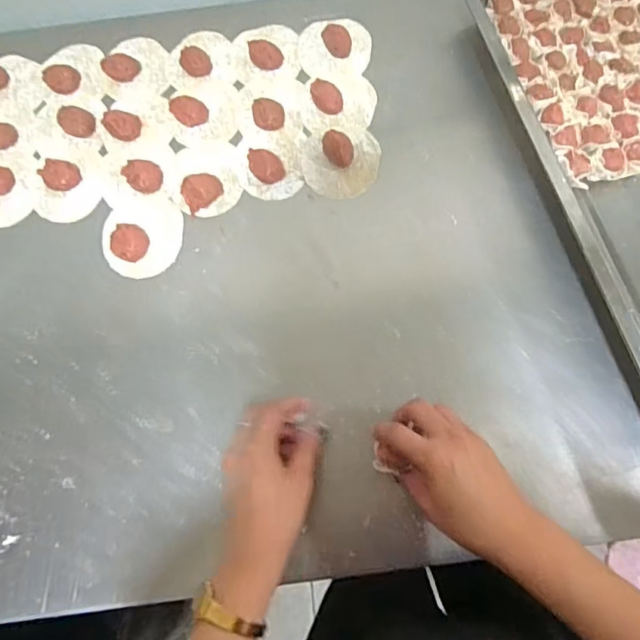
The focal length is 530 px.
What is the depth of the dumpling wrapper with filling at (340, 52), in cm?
59.9
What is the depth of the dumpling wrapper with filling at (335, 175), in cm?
54.9
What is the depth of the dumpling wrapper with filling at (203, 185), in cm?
55.4
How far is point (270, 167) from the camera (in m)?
0.549
